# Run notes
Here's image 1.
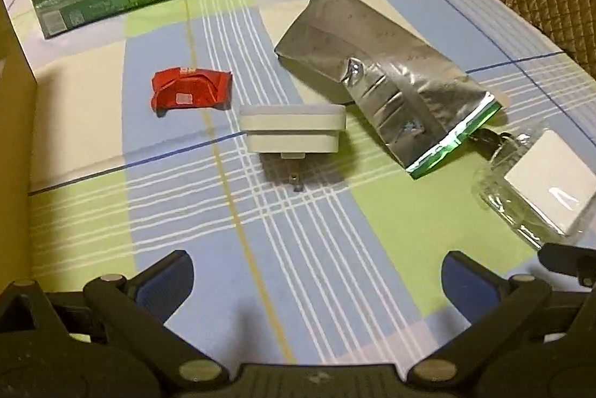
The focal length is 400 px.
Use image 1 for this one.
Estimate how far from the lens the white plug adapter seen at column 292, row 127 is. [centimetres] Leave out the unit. 22.9
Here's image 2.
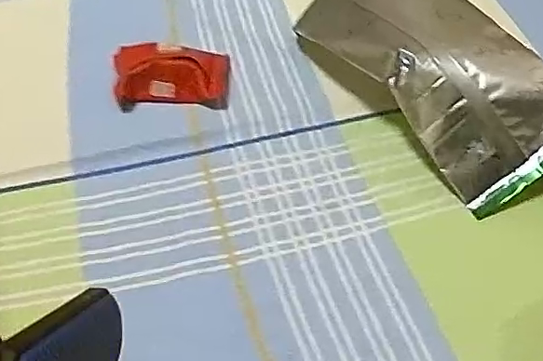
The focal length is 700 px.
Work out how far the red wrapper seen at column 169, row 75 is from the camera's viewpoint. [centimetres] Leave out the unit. 37.8
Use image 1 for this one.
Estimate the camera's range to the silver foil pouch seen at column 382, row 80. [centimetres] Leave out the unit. 26.9
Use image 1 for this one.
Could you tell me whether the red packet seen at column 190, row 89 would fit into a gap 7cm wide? yep
